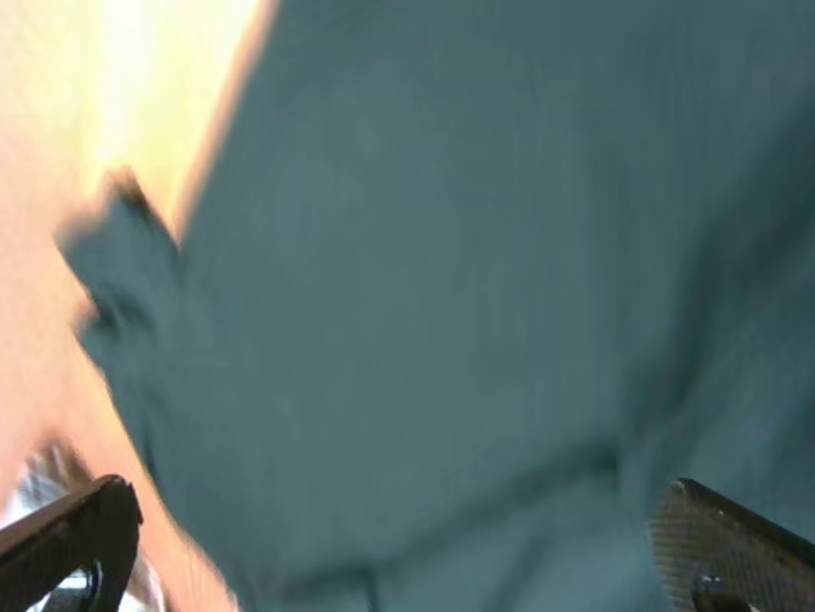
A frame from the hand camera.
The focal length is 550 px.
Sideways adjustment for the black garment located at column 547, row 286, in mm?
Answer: 63 millimetres right
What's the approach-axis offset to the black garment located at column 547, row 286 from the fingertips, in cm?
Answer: Around 14.2 centimetres
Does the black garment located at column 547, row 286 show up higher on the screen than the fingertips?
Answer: Yes
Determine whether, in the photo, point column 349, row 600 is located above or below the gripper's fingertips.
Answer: Below
